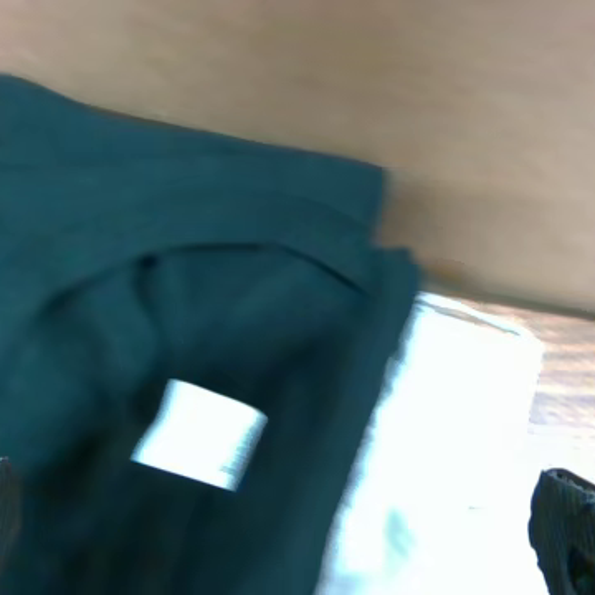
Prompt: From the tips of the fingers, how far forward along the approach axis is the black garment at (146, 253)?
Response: Looks like 10.4 cm.

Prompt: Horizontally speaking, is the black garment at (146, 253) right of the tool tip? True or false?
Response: false

